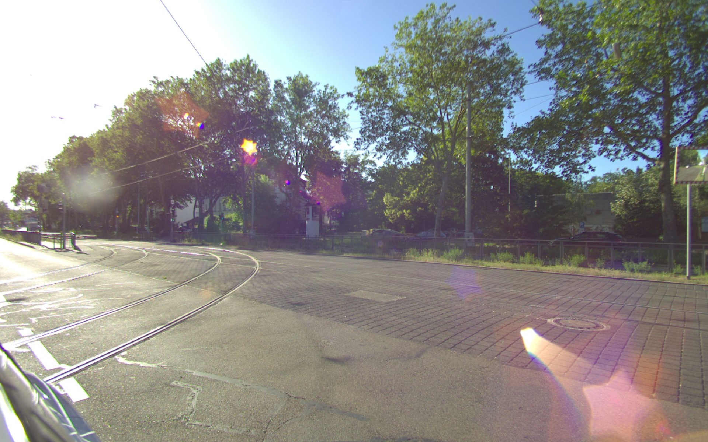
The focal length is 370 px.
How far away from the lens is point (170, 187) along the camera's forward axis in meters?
58.6

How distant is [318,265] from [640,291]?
30.0ft

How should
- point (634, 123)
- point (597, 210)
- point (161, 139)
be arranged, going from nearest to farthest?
1. point (634, 123)
2. point (161, 139)
3. point (597, 210)

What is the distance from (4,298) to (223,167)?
3222cm

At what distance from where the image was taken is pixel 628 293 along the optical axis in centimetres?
742

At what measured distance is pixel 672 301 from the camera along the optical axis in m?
6.71

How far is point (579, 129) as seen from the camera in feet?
77.8

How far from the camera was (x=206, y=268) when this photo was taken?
1210 centimetres

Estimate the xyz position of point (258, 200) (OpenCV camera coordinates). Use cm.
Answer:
(-1598, -330, 6531)

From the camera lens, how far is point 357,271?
11313 millimetres

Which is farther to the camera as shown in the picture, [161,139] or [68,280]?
[161,139]

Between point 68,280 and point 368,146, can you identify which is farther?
point 368,146

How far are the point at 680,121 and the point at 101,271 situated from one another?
29177mm

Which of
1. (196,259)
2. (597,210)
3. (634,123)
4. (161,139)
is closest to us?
(196,259)

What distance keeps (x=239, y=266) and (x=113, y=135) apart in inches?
1771

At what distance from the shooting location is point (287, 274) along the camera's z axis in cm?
1058

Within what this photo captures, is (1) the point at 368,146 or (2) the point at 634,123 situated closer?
(2) the point at 634,123

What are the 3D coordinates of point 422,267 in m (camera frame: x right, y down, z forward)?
(2.48, 1.55, 12.37)

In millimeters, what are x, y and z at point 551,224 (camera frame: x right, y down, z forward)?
(11410, 271, 20731)

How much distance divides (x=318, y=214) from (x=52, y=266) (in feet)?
87.2

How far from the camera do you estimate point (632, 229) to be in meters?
33.2

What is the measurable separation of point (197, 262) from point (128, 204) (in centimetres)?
7630

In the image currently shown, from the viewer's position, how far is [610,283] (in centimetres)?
889
